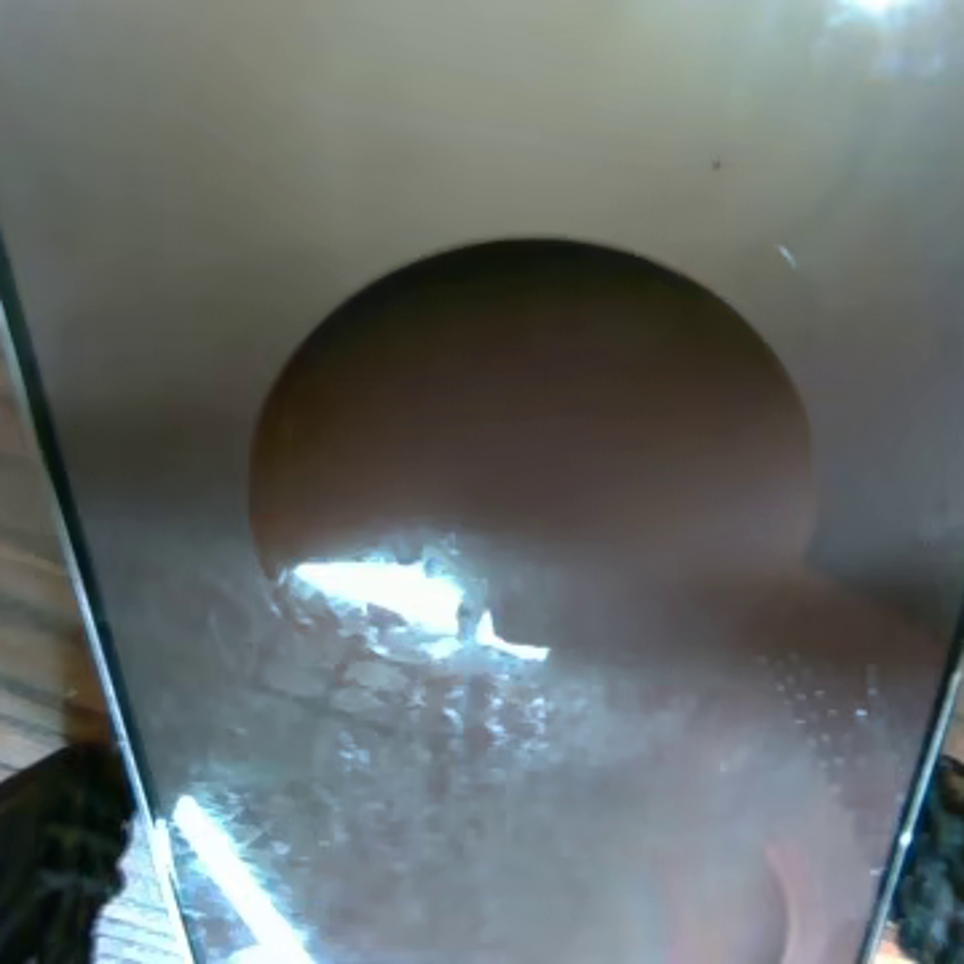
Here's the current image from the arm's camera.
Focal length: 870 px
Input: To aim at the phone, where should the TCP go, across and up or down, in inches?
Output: right 0.1 in, up 2.2 in
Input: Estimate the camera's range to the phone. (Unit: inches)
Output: approx. 2.5 in
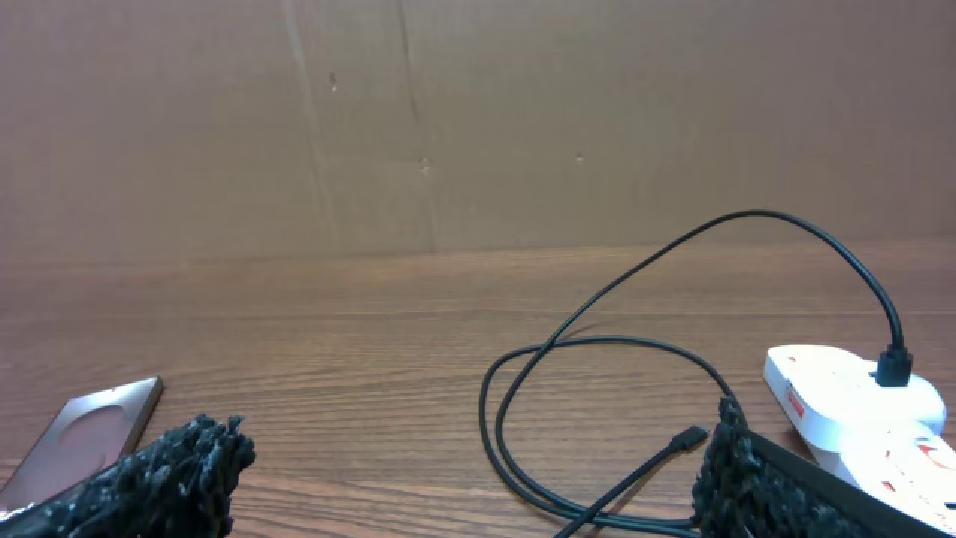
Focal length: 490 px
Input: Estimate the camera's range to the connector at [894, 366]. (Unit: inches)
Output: approx. 10.3 in
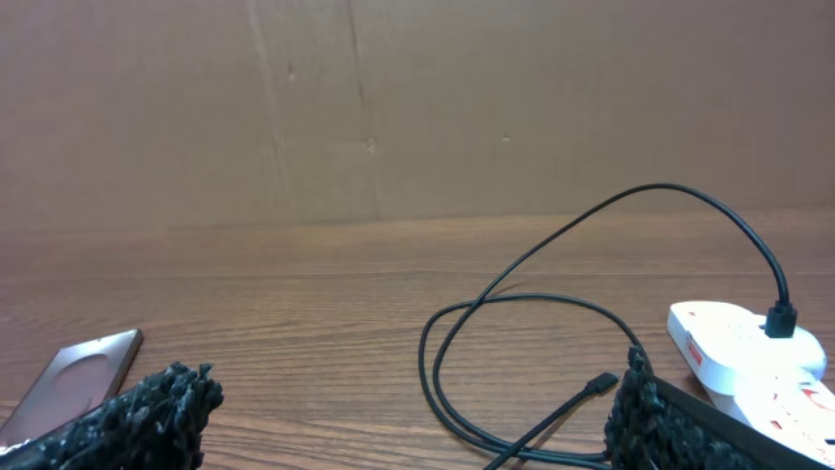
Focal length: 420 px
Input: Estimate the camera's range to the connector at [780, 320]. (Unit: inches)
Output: approx. 10.3 in
